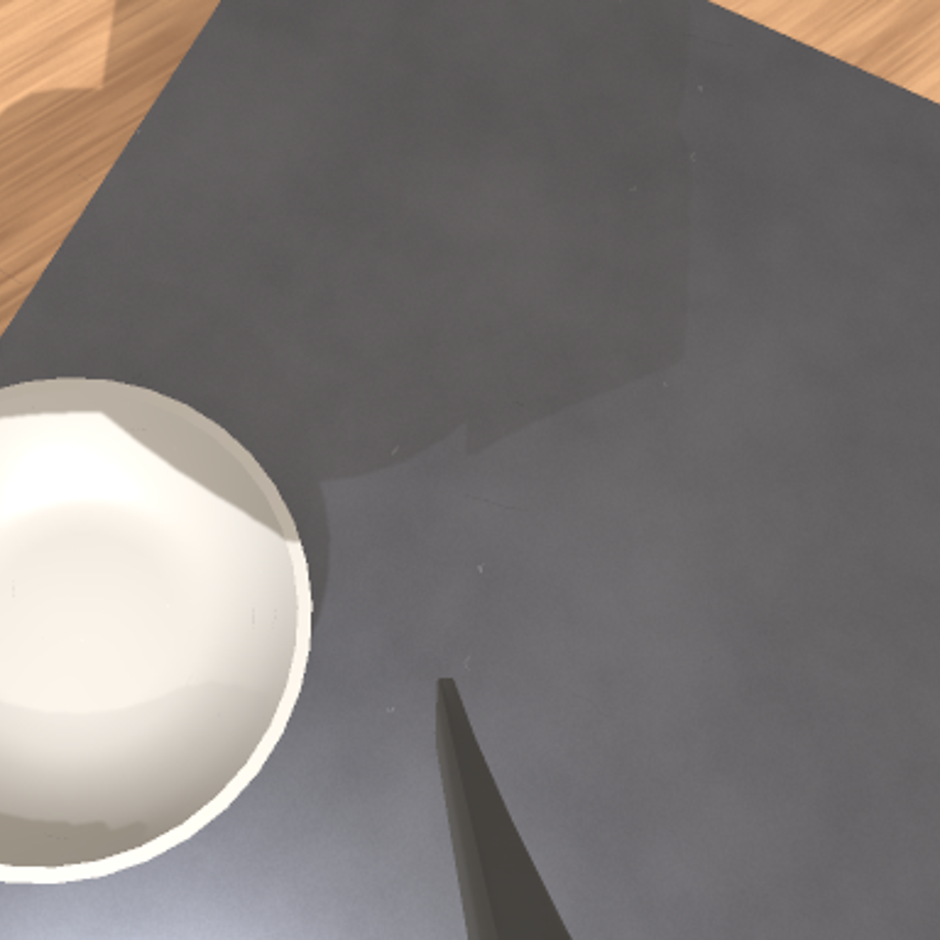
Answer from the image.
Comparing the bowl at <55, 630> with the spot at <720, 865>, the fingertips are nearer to the bowl.
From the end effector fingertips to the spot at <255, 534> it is 8.1 centimeters.
